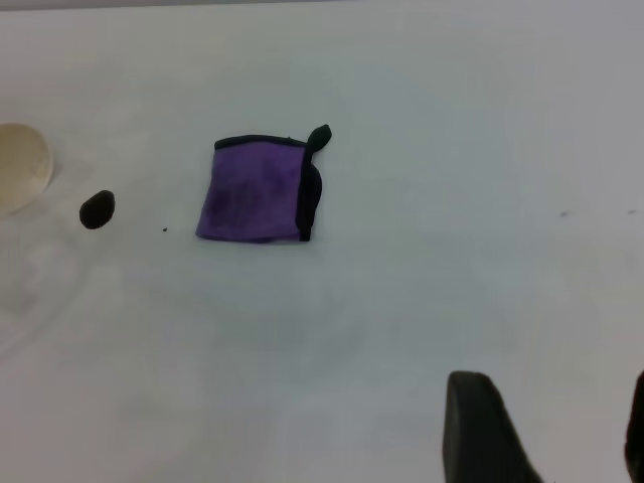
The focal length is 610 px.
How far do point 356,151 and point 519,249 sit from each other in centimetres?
18.4

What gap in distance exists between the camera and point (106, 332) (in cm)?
53.6

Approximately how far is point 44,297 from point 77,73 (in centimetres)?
28.8

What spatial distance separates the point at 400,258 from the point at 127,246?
25.7cm

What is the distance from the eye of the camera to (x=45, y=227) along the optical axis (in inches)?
23.59

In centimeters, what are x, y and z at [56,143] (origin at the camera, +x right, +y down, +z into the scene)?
(-27.5, -11.0, 65.4)

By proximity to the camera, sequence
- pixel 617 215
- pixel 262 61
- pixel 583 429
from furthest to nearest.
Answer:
pixel 262 61 > pixel 617 215 > pixel 583 429

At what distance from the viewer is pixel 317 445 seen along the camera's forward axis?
0.47 metres

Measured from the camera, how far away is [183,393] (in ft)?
1.65

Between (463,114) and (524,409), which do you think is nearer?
(524,409)

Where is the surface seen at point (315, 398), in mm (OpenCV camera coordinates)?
(-1, 122, 491)

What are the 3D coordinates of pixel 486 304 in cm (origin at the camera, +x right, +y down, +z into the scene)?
(14.5, 4.9, 52.3)

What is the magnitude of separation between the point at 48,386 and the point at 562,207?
47.4 centimetres

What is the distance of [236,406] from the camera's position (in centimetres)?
49.2

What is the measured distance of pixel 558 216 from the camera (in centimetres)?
55.7

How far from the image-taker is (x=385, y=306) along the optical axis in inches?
20.80

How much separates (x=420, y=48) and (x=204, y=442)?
0.46 meters

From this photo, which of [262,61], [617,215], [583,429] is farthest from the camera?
[262,61]

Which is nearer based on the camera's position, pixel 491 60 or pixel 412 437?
pixel 412 437

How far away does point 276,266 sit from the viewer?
0.56 m

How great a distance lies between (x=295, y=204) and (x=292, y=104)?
12.8cm

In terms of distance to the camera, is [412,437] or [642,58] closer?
[412,437]

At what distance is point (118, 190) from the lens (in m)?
0.62
